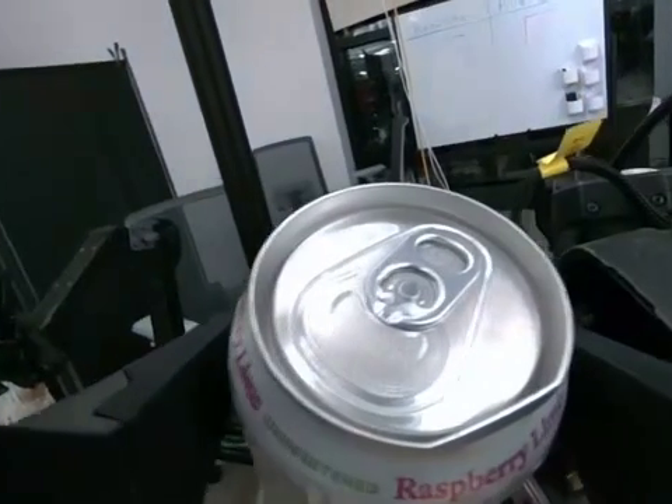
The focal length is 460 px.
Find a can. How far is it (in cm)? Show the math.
Location: (401, 352)
Edge pixels: (231, 343), (571, 343)
Apparent span = 571 - 231 = 340 px
Actual span ~ 5.9 cm
Depth = focal length * actual span / apparent span = 460 * 5.9 / 340 = 8.0 cm
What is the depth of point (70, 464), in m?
0.049
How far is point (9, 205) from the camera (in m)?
1.581
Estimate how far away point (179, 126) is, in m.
2.441
